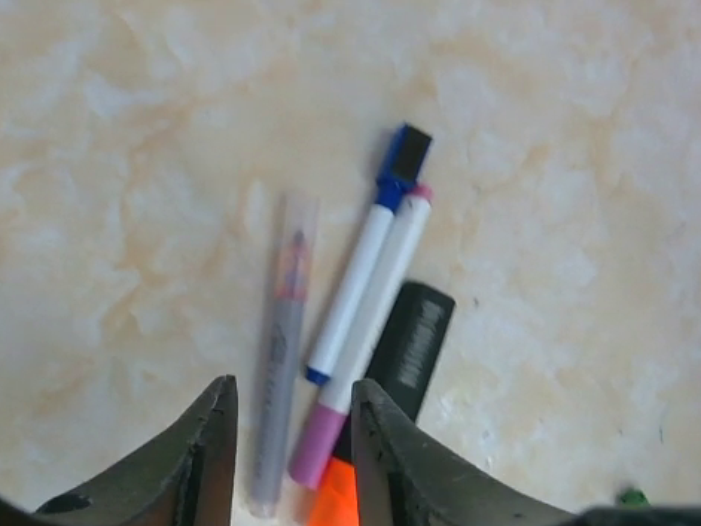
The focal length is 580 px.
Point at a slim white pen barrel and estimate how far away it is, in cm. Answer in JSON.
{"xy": [410, 222], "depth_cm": 22.0}
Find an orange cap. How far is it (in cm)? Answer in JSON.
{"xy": [334, 520], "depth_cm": 21.2}
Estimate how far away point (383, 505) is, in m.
0.09
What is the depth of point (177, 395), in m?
0.21
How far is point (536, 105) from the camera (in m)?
0.24
